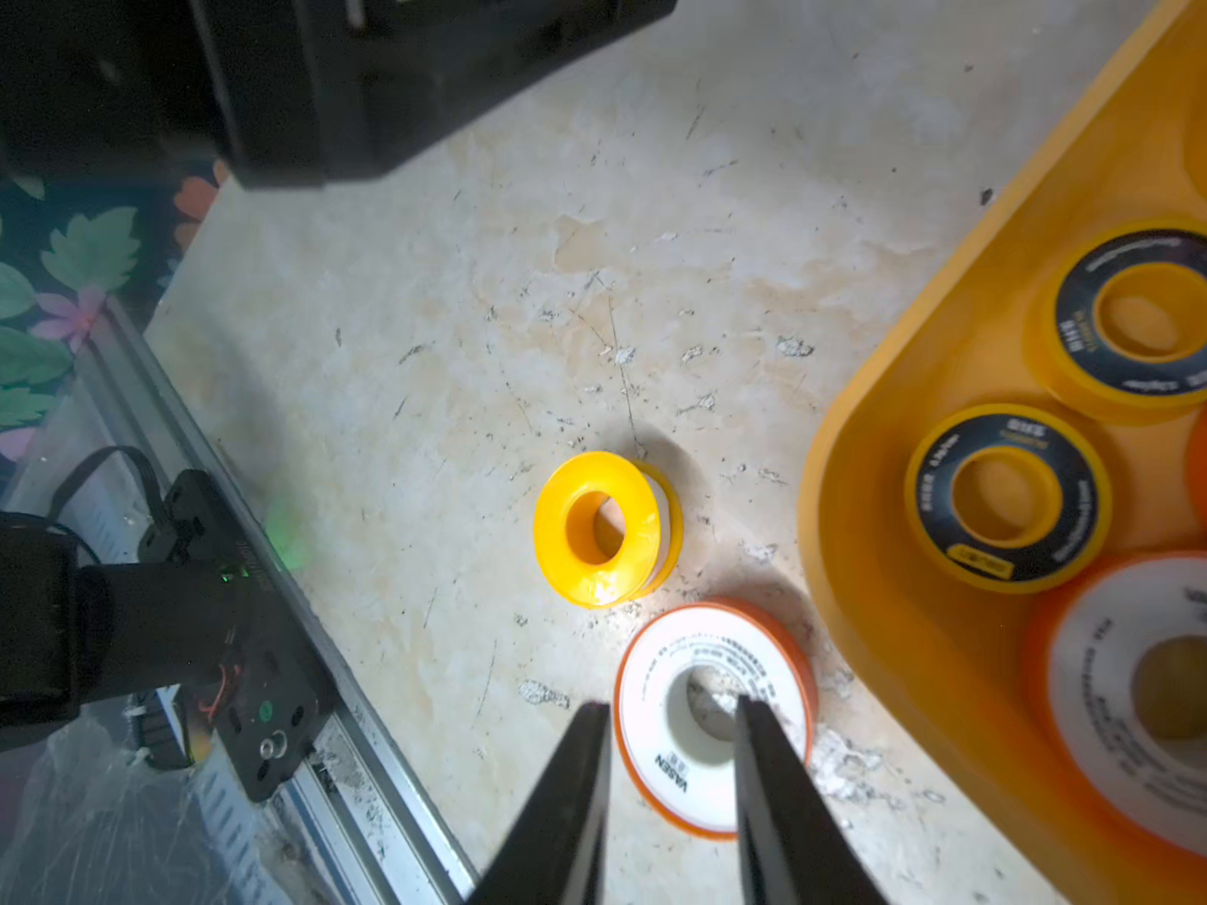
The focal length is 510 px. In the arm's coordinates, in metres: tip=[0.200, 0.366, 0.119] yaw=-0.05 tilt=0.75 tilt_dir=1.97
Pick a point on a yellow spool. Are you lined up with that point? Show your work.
Yellow spool: at (601, 570)
Going straight down, the gripper lands at: (750, 652)
Gap right in the picture: about -0.055 m
Gap up in the picture: about 0.025 m
Picture right, in the arm's axes = (cos(yaw), sin(yaw)) = (cos(-0.05), sin(-0.05)) = (0.999, -0.050)
Picture up, in the arm's axes = (-sin(yaw), cos(yaw)) = (0.050, 0.999)
Move = gap right * picture right + gap up * picture up = -0.055 * (0.999, -0.050) + 0.025 * (0.050, 0.999) = (-0.054, 0.028) m
Goal = tip + move = (0.200, 0.366) + (-0.054, 0.028) = (0.146, 0.394) m
Length of the move = sqrt((-0.054)^2 + 0.028^2) = 0.061 m
Lined up (within 0.02 m)? 0.061 >= 0.02, so no
